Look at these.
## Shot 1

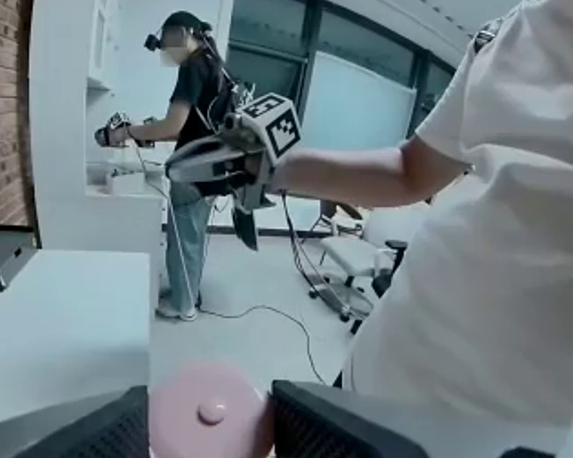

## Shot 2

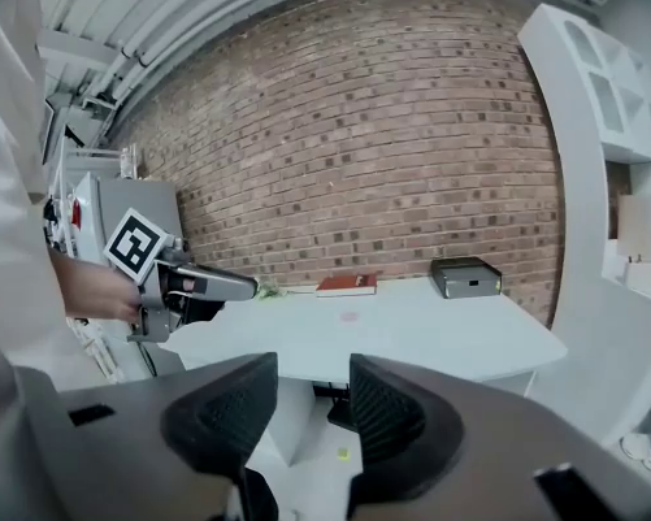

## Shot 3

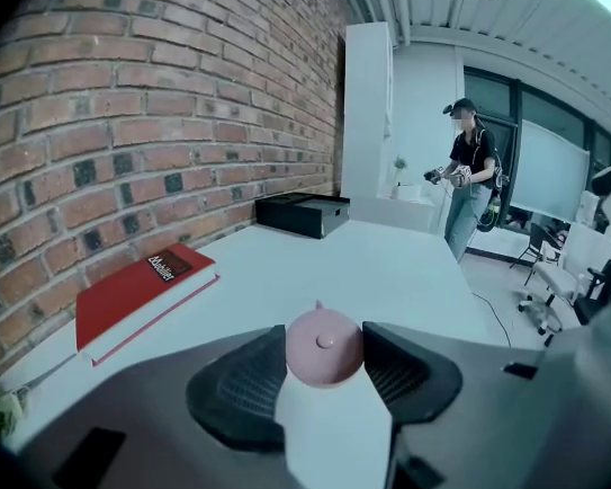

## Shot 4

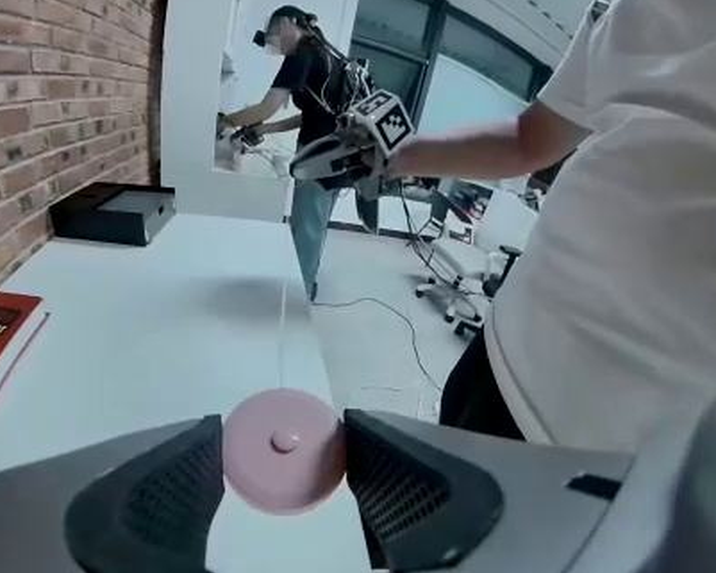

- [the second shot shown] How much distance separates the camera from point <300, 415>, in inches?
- Estimated at 34.1 inches.
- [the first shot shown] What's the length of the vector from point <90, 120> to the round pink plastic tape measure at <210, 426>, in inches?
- My estimate is 75.8 inches.
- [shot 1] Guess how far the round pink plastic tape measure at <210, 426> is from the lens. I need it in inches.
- About 3.6 inches from the camera.
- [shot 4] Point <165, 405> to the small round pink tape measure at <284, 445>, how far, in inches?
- Close to 10.5 inches.
